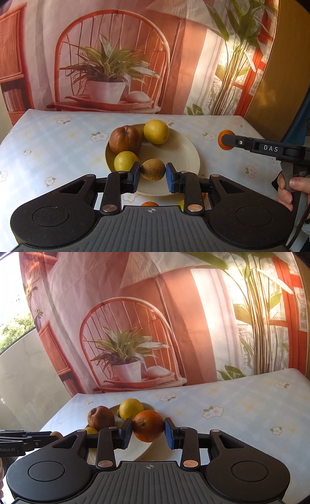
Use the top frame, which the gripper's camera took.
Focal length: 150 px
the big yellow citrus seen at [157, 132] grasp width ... 2.3 inches
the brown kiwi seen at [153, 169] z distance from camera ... 5.7 inches
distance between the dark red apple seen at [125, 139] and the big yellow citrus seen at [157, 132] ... 3.0 inches
